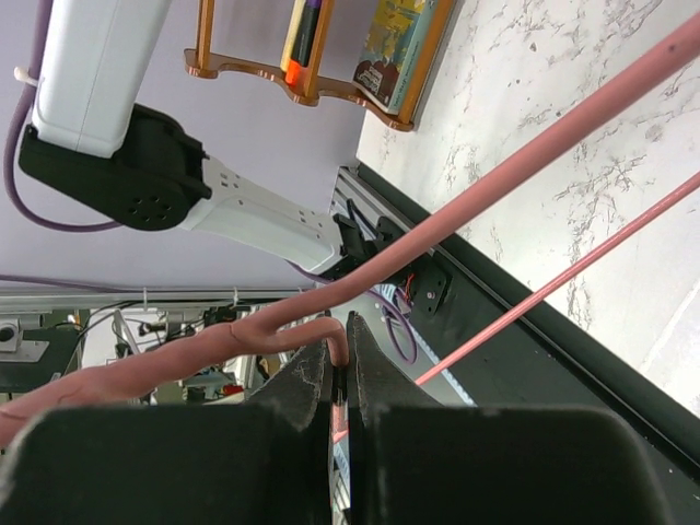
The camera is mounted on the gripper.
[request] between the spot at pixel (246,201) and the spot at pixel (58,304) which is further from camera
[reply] The spot at pixel (58,304).
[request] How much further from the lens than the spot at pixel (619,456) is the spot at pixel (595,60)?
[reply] 13.4 inches.
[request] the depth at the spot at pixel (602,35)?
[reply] 14.4 inches.
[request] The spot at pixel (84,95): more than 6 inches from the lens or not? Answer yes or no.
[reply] Yes.
